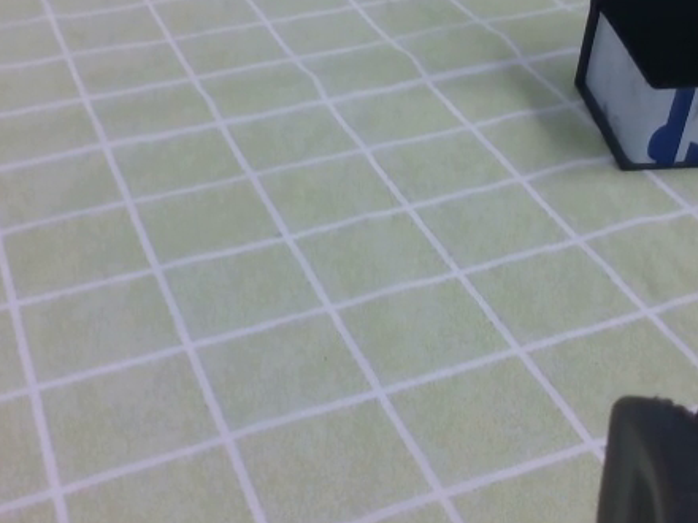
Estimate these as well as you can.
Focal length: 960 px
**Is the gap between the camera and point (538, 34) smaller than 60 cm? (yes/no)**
Yes.

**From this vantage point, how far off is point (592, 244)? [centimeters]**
34.3 cm.

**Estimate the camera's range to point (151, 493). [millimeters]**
257 mm.

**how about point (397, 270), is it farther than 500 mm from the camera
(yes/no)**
No.

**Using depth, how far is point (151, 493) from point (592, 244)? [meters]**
0.177 m.

